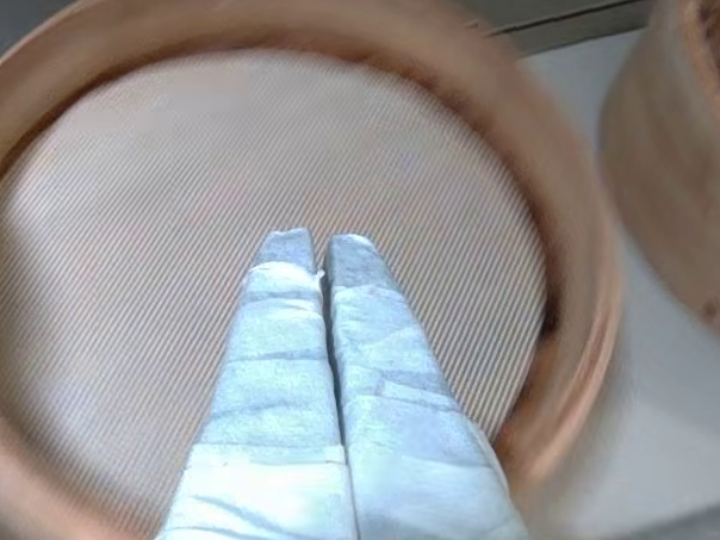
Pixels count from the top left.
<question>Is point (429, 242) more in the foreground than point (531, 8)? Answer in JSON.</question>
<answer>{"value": true}</answer>
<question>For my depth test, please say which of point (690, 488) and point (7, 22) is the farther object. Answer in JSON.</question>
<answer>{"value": "point (7, 22)"}</answer>
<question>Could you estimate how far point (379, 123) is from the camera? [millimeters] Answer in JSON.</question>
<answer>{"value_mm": 357}</answer>
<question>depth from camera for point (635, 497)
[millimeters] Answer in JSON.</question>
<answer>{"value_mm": 405}</answer>
